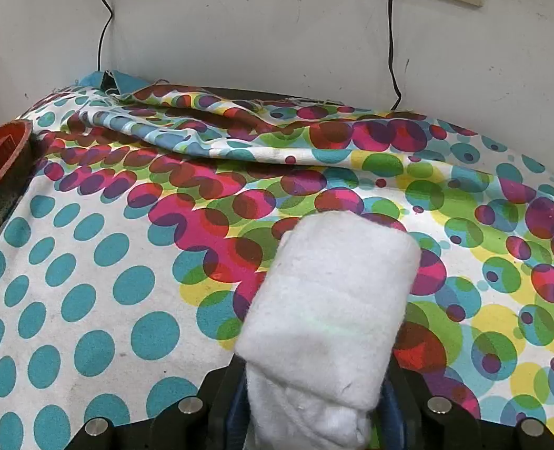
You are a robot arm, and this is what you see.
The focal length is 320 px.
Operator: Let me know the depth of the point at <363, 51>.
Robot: It's about 246 millimeters away.
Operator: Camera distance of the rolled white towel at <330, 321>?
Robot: I'd say 80 millimeters.
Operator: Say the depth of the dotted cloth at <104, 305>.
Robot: About 148 millimeters.
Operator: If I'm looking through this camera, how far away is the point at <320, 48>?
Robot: 263 millimeters or so.
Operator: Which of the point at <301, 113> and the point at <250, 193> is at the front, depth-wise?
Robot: The point at <250, 193> is closer to the camera.
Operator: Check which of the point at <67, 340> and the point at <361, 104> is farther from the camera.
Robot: The point at <361, 104> is further.
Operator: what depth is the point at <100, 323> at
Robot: Roughly 141 millimeters.
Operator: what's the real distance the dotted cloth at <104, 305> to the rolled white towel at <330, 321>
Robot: About 126 millimeters, straight-line.
